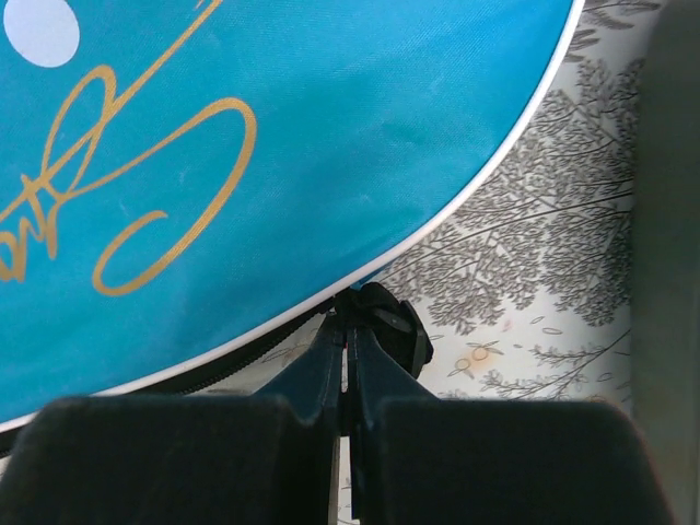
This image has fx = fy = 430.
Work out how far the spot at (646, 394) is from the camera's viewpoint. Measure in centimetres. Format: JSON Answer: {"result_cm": 18.5}
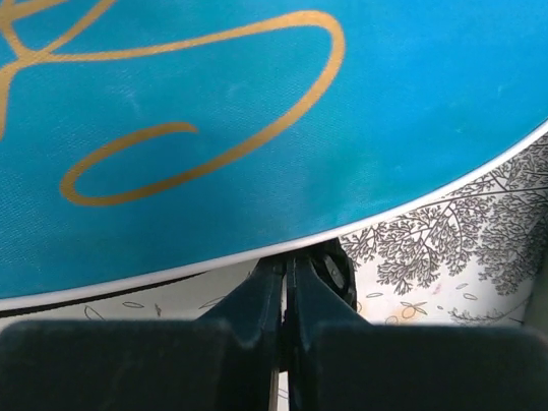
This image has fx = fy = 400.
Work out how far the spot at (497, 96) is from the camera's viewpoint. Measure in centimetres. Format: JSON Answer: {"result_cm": 12.1}
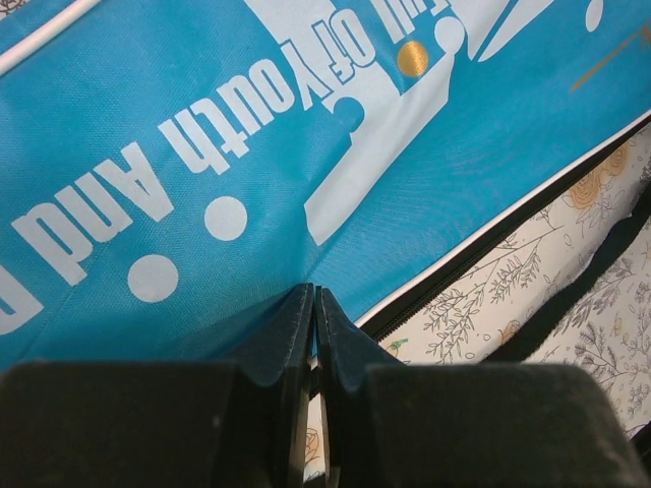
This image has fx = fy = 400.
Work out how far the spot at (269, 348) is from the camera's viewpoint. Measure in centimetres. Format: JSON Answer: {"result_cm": 8.9}
